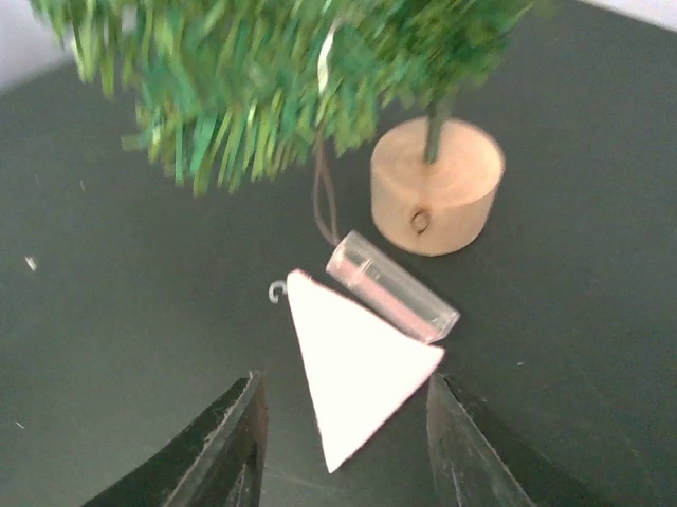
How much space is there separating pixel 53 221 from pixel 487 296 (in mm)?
329

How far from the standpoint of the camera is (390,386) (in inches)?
9.23

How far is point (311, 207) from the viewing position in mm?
314

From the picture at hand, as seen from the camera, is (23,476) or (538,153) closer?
(23,476)

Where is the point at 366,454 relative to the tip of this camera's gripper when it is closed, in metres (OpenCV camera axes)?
(0.014, 0.073, 0.122)

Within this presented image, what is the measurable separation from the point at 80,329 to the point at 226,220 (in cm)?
12.1

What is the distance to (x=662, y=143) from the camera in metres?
0.330

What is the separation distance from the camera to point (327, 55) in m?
0.154

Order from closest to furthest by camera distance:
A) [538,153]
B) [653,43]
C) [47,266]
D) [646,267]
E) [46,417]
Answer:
[46,417] → [646,267] → [47,266] → [538,153] → [653,43]

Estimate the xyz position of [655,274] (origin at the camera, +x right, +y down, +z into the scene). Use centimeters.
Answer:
(20.8, 1.2, 26.5)

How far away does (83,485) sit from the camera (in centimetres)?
21.8

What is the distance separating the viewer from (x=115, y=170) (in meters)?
0.350

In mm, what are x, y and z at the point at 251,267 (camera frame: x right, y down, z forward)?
(-57, 9, 287)

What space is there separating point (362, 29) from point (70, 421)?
25.8cm

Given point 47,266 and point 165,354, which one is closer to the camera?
point 165,354

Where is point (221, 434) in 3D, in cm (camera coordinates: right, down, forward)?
(-1.8, 2.9, 6.7)

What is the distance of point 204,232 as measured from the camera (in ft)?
1.005

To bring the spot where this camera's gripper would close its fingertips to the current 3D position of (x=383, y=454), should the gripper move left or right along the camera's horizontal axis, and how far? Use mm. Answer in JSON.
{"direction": "right", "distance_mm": 23}

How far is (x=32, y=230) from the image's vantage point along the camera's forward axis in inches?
12.54

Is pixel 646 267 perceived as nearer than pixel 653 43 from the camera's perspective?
Yes

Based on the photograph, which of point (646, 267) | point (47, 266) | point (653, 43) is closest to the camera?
point (646, 267)

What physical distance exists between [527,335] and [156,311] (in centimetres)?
23.6

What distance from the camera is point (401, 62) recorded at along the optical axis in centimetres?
17.3

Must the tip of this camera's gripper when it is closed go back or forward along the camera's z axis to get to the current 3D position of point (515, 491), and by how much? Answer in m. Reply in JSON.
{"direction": "back", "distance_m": 0.044}

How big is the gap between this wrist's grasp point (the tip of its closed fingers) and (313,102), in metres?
0.106

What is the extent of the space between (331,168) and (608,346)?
226 millimetres

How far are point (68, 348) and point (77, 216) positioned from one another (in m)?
0.114
